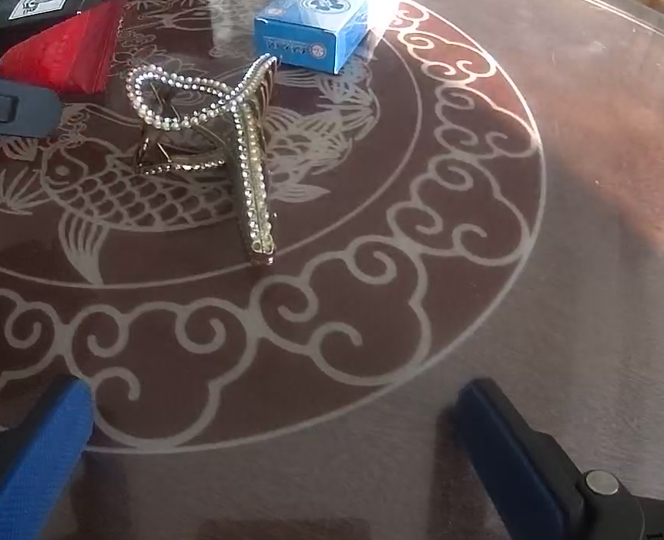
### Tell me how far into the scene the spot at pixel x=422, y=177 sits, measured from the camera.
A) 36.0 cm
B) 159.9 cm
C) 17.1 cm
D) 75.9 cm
C

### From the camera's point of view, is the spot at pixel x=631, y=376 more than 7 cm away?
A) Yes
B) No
A

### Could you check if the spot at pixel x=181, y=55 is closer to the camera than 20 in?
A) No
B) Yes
B

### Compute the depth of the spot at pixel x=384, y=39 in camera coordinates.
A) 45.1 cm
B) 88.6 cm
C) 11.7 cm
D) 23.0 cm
D

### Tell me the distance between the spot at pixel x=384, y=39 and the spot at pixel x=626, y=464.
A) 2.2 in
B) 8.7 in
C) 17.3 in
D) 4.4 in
B

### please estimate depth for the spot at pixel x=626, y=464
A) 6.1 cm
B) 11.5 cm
B

